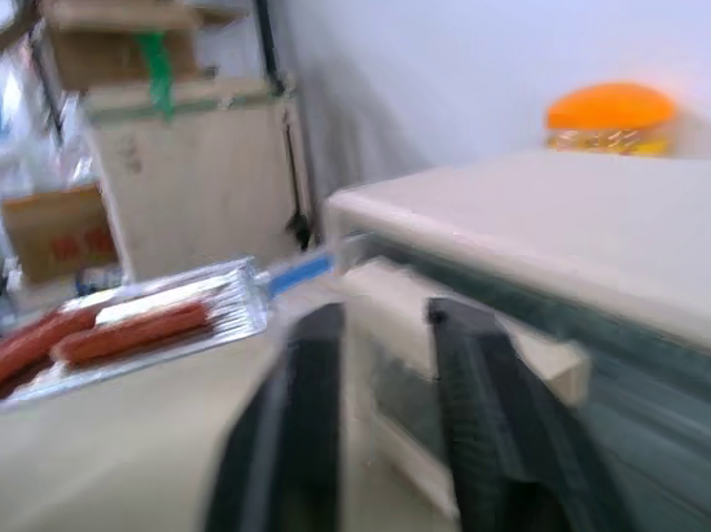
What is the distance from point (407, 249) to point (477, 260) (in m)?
0.078

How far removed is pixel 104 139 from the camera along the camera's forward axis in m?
0.912

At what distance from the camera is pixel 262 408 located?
0.068 meters

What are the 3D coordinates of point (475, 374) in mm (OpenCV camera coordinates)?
(17, 15, 71)

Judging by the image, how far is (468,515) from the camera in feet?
0.232

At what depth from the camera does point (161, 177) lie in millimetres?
970

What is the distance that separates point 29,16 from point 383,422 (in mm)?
1058

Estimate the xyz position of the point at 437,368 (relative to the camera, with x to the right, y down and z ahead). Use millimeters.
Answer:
(14, 18, 87)

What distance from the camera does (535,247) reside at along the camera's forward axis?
0.198 meters

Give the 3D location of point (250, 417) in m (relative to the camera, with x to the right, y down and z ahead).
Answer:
(-0.014, 0.020, 0.068)

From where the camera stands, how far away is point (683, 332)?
15.0 centimetres

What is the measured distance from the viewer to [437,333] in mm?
88

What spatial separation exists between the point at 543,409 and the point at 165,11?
1054 mm

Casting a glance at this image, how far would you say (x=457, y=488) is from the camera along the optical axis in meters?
0.074

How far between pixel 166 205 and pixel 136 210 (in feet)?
0.180

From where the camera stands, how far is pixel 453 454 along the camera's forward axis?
74 mm

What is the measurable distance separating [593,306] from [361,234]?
0.167 m
